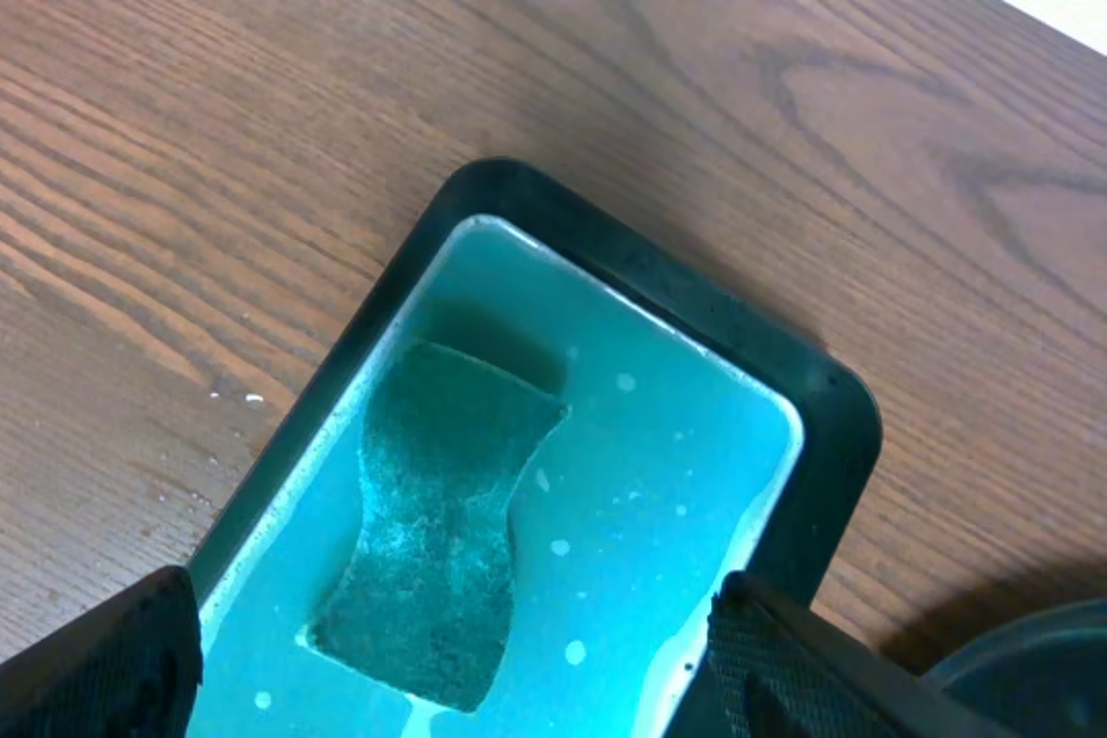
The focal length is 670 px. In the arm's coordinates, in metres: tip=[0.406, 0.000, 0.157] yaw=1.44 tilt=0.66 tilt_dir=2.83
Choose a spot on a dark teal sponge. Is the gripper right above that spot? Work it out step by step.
Dark teal sponge: pixel (435, 511)
Going straight down, the gripper lands at: (398, 542)
Gap right in the picture ≈ 0.013 m
Gap up in the picture ≈ 0.011 m
Picture right, in the arm's axes = (cos(yaw), sin(yaw)) = (cos(1.44), sin(1.44)) = (0.130, 0.991)
Picture up, in the arm's axes = (-sin(yaw), cos(yaw)) = (-0.991, 0.130)
Move = gap right · picture right + gap up · picture up = 0.013 · (0.130, 0.991) + 0.011 · (-0.991, 0.130) = (-0.009, 0.014) m
Goal = tip + move = (0.406, 0.000) + (-0.009, 0.014) = (0.397, 0.014) m
Length of the move = √((-0.009)² + 0.014²) = 0.017 m
Lined up (within 0.02 m)? 0.017 < 0.02, so yes
